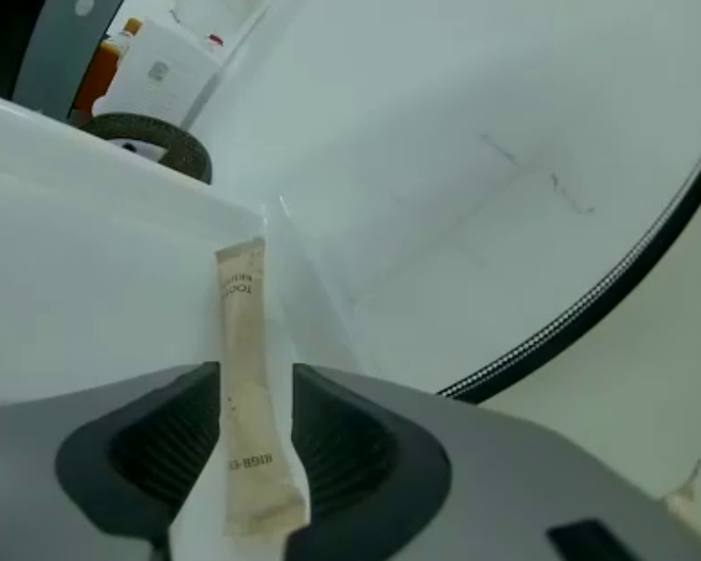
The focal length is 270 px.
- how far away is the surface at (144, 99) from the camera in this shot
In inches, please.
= 22.6
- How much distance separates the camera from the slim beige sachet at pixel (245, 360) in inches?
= 7.1
